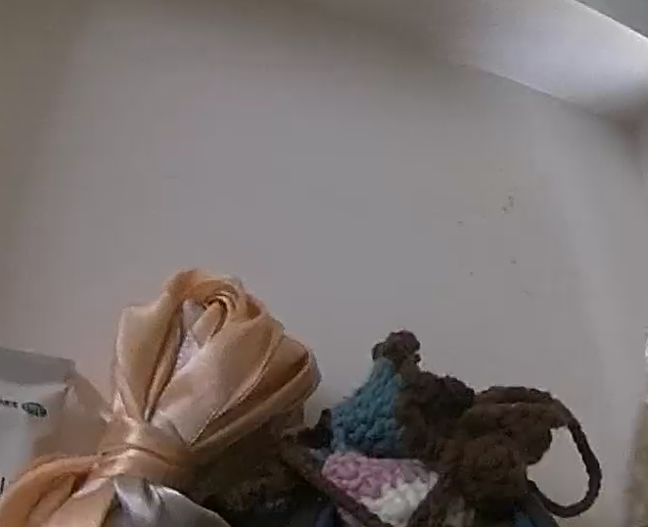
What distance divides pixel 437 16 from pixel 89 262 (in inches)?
6.80

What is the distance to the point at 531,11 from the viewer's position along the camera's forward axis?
28.3cm

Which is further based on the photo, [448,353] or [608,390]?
[608,390]

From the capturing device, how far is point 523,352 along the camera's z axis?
242 mm

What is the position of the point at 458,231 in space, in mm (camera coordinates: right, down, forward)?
(47, -11, 255)

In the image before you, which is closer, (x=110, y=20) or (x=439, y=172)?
(x=110, y=20)

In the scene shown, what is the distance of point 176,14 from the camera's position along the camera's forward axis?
25.1 cm

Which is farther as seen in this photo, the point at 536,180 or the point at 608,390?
the point at 536,180

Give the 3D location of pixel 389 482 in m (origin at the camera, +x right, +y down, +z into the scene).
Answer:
(0.012, 0.042, 0.136)

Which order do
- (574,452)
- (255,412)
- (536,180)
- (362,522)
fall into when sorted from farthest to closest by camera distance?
1. (536,180)
2. (574,452)
3. (255,412)
4. (362,522)

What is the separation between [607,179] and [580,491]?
148mm

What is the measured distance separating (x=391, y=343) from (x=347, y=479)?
3.5 cm

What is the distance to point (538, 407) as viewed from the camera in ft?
0.500

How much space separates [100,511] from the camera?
0.435 ft

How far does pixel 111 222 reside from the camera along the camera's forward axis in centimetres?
20.3

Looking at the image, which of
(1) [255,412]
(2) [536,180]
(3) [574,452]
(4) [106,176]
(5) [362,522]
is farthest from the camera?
(2) [536,180]

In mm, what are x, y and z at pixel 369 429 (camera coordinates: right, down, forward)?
(9, 34, 149)

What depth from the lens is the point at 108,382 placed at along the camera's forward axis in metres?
0.182

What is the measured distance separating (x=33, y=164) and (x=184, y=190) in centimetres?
4.7

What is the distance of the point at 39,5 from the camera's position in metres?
0.229

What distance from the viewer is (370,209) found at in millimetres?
243

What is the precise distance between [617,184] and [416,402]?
0.206 metres
